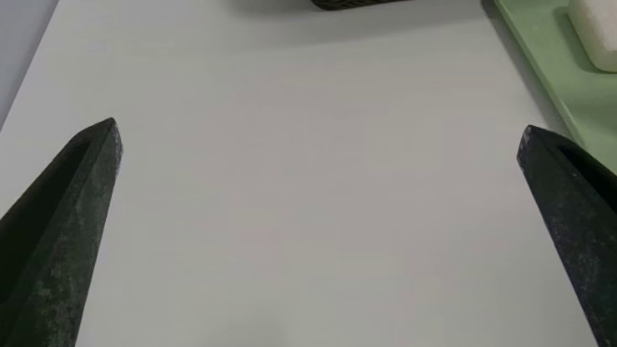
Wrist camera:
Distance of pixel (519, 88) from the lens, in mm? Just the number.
405

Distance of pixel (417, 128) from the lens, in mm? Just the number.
386

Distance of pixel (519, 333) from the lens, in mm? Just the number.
284

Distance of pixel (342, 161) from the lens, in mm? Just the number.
372

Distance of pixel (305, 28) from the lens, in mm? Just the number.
481

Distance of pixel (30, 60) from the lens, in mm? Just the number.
495

